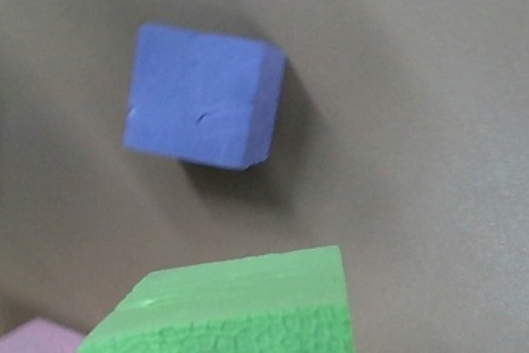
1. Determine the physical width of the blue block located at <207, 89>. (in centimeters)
7.3cm.
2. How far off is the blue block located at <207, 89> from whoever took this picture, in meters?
0.270m.
